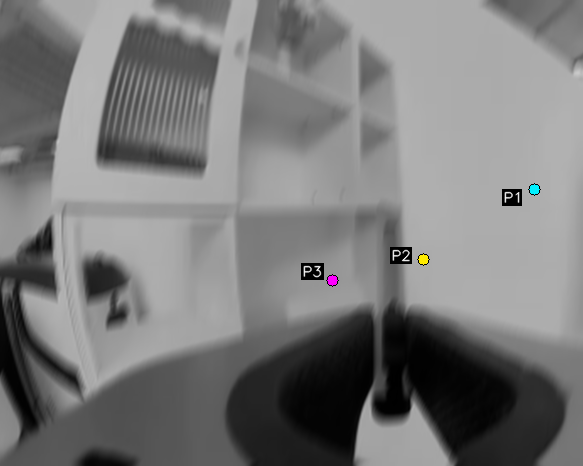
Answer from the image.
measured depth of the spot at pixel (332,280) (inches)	46.0
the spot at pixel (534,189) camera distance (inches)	39.1
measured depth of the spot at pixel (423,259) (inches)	44.6
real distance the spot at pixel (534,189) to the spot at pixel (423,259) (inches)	32.6
